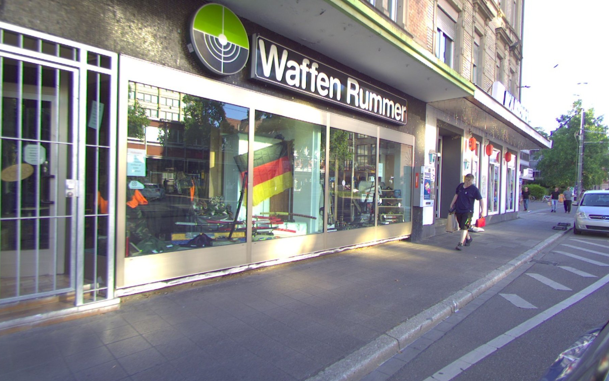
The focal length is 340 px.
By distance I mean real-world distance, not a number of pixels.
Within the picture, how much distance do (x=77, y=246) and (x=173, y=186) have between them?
2040 millimetres

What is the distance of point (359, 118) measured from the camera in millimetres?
6897

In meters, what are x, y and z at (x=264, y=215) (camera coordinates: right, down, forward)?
(-0.76, 0.45, 6.35)

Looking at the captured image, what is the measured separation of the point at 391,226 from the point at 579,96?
5881 cm

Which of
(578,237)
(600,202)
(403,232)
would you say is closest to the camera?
(403,232)

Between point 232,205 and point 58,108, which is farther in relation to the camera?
point 232,205

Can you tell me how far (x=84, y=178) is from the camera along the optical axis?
3.51 meters

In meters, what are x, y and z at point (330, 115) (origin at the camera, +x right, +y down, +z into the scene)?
(0.49, -1.34, 6.23)

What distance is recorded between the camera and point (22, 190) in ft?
9.94

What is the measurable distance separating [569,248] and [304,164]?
7.85 m

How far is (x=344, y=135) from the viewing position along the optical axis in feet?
35.2

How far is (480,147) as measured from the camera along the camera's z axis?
13.0m

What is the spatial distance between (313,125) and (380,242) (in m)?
3.45

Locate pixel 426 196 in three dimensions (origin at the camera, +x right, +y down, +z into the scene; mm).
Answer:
(3132, 147, 8654)

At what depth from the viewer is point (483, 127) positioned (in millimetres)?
12967

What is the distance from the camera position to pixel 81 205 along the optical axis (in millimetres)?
3390

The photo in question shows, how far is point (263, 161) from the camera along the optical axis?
6.26 metres

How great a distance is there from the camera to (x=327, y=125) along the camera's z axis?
6.14m

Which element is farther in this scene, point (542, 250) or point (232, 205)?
point (542, 250)

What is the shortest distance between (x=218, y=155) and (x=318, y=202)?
2169mm

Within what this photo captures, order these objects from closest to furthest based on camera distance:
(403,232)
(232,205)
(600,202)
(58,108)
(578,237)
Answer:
1. (58,108)
2. (232,205)
3. (403,232)
4. (578,237)
5. (600,202)

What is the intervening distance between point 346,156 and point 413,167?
2487mm

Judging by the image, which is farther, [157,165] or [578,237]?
[578,237]
